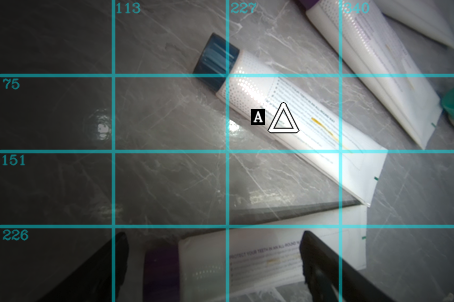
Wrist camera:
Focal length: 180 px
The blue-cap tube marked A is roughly 3.4 cm across.
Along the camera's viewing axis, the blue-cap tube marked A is 10.8 cm out.
